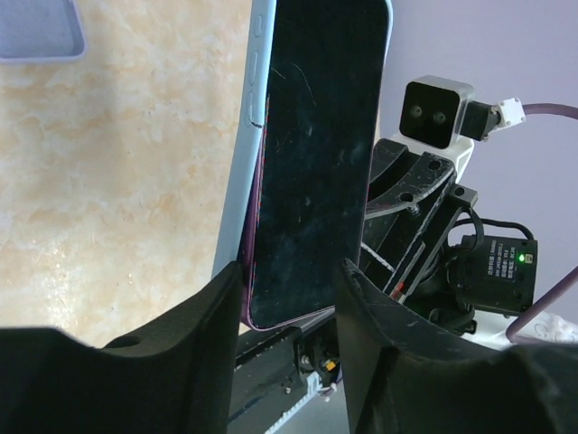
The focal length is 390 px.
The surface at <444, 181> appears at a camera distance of 242 millimeters.
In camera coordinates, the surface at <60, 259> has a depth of 314 millimeters.
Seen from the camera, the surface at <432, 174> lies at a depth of 239 millimeters.
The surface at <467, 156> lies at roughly 266 millimeters from the camera.
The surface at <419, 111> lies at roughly 273 millimeters from the camera.
